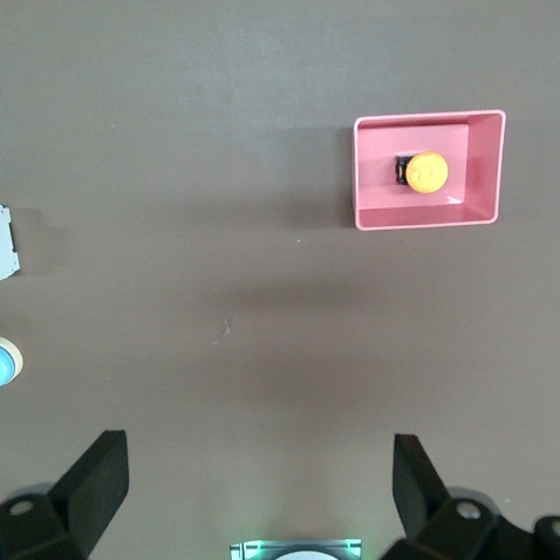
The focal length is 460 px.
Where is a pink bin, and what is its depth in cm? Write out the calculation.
Location: (427, 216)
Edge pixels: (354, 174), (500, 166)
Size in the image = √((500 − 354)² + (174 − 166)²) = 146 px
Real size ≈ 14.9 cm
Distance = focal length × real size ÷ size in the image = 460 × 14.9 ÷ 146 = 46.9 cm
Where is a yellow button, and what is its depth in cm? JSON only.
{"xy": [427, 172], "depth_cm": 42.6}
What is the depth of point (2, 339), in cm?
55.4
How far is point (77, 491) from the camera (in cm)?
11.5
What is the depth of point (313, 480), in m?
0.63
